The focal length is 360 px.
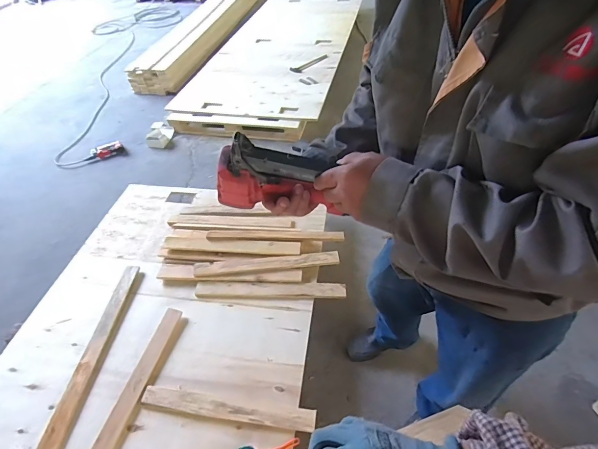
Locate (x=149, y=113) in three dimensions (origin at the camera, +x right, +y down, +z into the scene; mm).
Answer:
(-1051, -779, 2529)

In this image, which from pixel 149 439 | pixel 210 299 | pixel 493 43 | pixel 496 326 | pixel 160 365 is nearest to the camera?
pixel 493 43

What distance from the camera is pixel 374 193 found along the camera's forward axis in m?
0.460

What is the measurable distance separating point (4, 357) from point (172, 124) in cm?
162.9

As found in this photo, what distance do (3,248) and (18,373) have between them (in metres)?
0.933

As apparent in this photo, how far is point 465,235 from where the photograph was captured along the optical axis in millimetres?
400

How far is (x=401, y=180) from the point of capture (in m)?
0.448

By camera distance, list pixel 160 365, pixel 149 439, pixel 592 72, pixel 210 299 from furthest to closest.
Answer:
pixel 210 299 → pixel 160 365 → pixel 149 439 → pixel 592 72

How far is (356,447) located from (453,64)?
15.54 inches

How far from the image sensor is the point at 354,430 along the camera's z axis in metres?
0.317

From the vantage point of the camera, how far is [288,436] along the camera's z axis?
1062mm

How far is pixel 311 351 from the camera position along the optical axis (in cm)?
133.9

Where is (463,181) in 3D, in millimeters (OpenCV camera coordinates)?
(193, -50, 419)

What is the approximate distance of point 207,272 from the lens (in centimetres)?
144.3

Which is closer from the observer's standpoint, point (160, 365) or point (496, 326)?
point (496, 326)

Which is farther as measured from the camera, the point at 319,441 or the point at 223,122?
the point at 223,122

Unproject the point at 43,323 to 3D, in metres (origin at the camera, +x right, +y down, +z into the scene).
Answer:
(-0.950, 0.370, 1.337)

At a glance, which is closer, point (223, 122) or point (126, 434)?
point (126, 434)

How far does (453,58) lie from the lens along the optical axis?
40.1 centimetres

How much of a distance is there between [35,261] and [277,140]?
1.451 metres

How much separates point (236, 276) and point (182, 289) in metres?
0.220

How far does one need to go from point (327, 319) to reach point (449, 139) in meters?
1.063

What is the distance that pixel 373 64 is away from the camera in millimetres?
501
